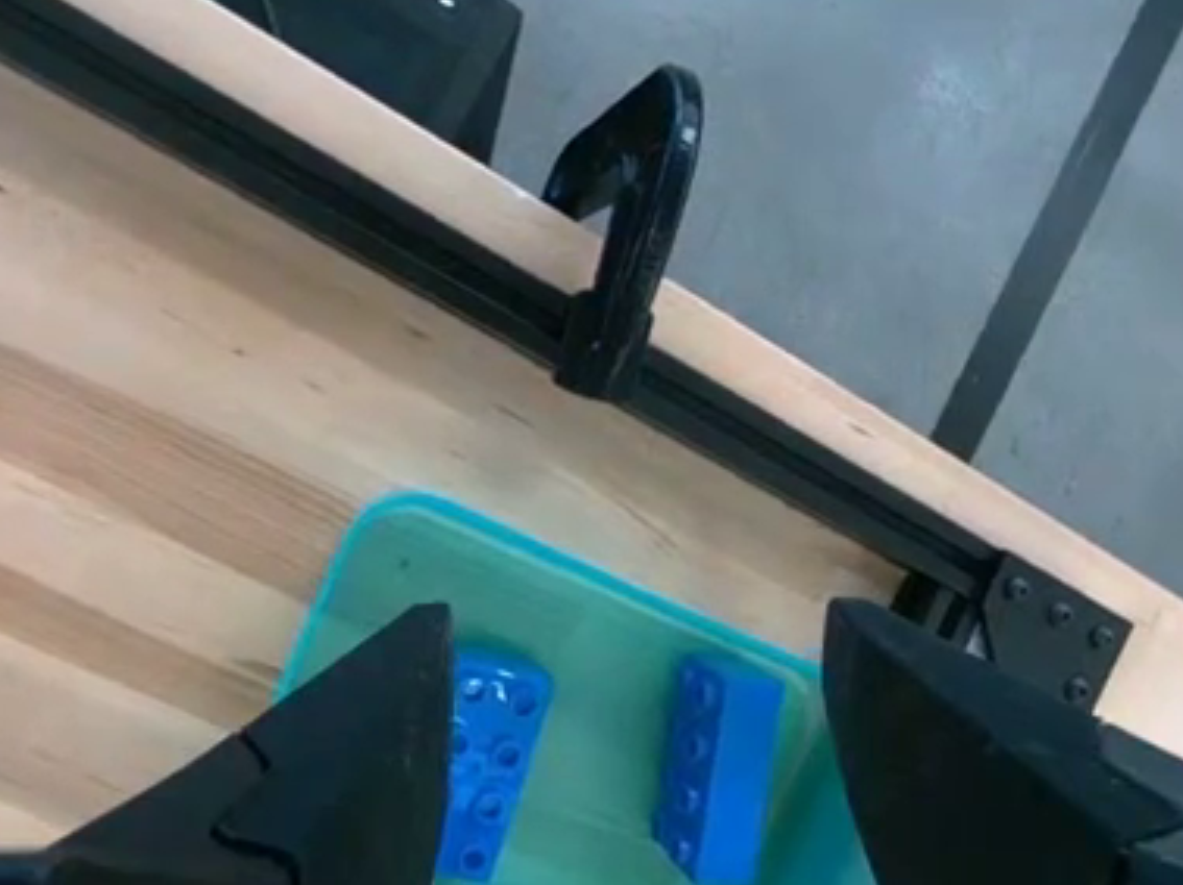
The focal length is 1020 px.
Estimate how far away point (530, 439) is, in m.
0.325
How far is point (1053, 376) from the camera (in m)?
1.410
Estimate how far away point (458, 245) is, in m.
0.299
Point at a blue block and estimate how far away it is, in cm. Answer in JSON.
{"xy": [711, 758], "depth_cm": 31.4}
